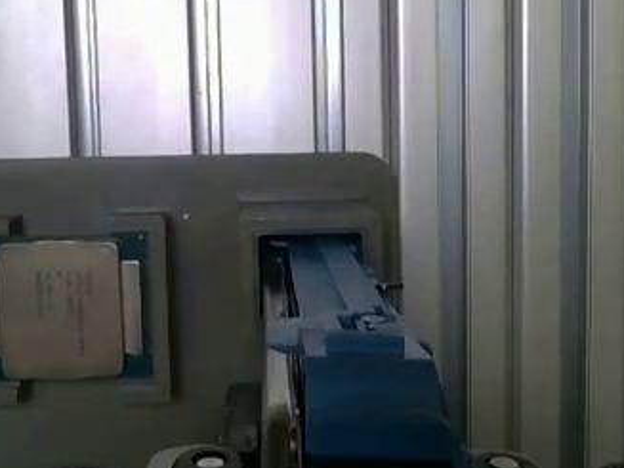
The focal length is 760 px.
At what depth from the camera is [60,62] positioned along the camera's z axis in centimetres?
23.2

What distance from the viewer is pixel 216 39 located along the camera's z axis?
0.236 metres

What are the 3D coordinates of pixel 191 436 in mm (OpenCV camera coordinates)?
(-39, 65, 245)

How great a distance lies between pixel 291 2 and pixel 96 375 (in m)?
0.130

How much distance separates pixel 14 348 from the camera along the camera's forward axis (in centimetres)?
22.4

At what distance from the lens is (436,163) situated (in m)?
0.246

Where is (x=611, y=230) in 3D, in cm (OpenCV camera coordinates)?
(9.8, -0.2, 25.4)

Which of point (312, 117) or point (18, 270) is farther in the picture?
point (312, 117)

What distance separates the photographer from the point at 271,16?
235 millimetres

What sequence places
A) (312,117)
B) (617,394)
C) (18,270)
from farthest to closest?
(617,394), (312,117), (18,270)

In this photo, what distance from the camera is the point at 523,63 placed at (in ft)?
0.800

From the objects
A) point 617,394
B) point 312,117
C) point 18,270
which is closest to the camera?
point 18,270

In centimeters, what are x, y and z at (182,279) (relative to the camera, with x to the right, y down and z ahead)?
(-4.1, 1.4, 23.5)

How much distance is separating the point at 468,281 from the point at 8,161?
0.152 meters

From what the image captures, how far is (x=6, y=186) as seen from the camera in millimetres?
228

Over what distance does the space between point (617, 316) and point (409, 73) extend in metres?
0.107

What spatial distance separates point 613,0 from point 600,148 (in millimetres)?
47

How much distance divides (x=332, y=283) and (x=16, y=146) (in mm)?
126

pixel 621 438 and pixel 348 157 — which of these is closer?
pixel 348 157

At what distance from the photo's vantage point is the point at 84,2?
0.231 m

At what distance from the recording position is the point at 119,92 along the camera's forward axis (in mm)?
235

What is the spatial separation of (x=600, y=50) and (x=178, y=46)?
0.136 meters

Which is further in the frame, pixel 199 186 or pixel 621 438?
pixel 621 438
